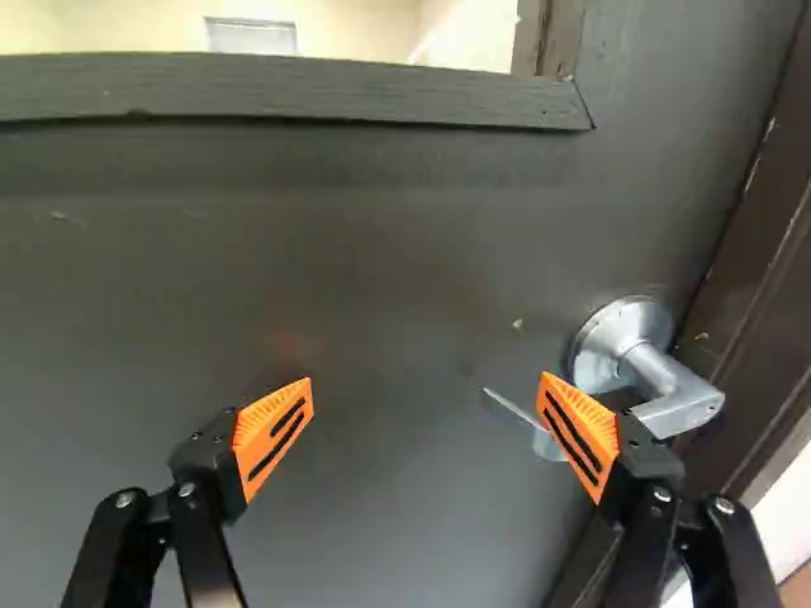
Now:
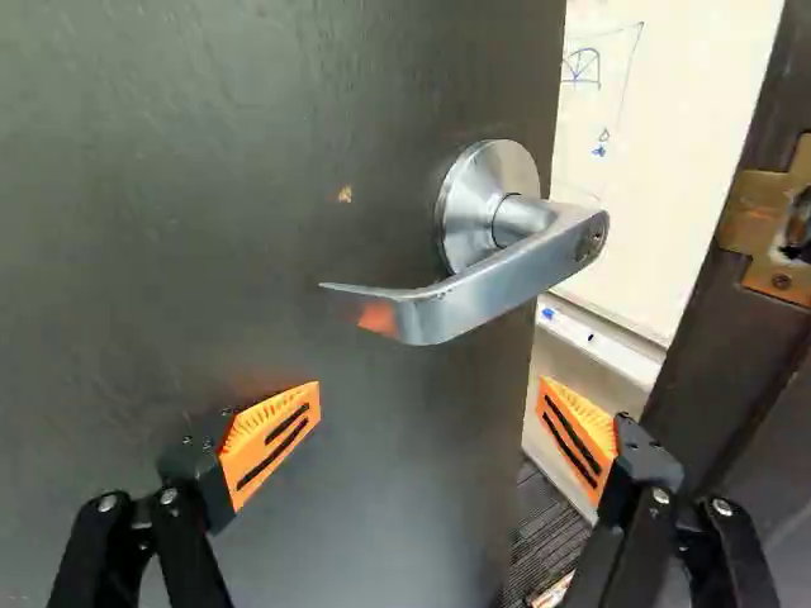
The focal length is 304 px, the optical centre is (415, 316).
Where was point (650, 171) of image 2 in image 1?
hidden
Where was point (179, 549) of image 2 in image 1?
on the gripper
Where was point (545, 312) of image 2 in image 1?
hidden
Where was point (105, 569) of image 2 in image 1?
on the gripper
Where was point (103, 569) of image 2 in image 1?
on the gripper
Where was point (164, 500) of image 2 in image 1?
on the gripper
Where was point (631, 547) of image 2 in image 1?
on the gripper
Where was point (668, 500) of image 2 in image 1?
on the gripper
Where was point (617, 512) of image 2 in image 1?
on the gripper
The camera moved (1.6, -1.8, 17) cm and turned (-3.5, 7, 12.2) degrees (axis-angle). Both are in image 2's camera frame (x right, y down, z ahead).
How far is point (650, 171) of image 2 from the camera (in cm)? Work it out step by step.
Same point in image 1: hidden, so can't triangulate
Estimated depth ~ 44.8 cm
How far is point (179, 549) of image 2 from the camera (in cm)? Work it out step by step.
Same point in image 1: it moves with the camera, so can't triangulate
Estimated depth ~ 8.7 cm
